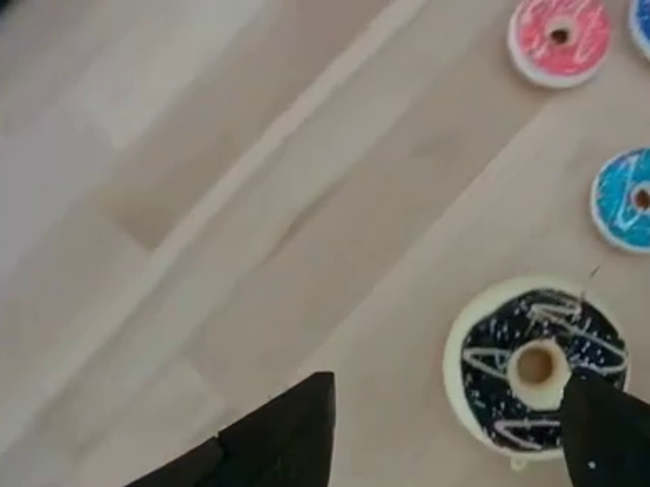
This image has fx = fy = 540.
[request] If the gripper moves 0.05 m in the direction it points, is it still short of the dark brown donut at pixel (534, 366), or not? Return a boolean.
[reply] True
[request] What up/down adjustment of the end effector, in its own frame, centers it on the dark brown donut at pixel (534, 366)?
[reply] 0.053 m down.
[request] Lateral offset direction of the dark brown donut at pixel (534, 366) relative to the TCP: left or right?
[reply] Right.
